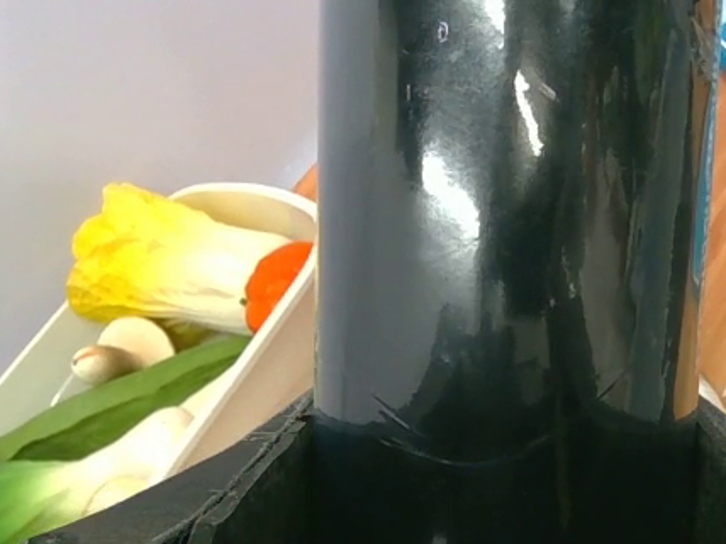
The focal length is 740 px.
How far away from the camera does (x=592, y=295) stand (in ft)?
0.317

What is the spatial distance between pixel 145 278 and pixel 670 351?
21.10 inches

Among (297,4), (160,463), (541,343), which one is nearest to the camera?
(541,343)

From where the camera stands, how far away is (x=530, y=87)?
0.095 m

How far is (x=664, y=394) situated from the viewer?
4.04 inches

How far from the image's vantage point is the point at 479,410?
0.099 m

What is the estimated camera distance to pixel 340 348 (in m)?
0.114

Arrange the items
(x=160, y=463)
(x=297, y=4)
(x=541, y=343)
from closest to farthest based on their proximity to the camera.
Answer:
(x=541, y=343) → (x=160, y=463) → (x=297, y=4)

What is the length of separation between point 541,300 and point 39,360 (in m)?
0.620

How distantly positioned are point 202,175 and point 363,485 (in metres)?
0.635

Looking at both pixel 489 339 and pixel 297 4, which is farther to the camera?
pixel 297 4

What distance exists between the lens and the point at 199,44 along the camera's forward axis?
692 millimetres

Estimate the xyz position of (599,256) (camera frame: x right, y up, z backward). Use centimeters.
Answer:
(3.2, 0.2, -9.6)

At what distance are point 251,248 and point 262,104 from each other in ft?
0.735

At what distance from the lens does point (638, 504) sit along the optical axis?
101 mm

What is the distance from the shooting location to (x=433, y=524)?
0.102m

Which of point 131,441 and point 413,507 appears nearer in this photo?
point 413,507

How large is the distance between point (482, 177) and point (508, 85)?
0.040 feet

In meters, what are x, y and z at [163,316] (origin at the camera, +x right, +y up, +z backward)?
(-0.149, -0.035, -0.605)

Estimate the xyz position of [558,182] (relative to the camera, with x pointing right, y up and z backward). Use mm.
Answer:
(26, 12, -95)

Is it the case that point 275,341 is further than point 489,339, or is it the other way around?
point 275,341

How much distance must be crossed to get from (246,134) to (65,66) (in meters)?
0.154

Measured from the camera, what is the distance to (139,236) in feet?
1.989
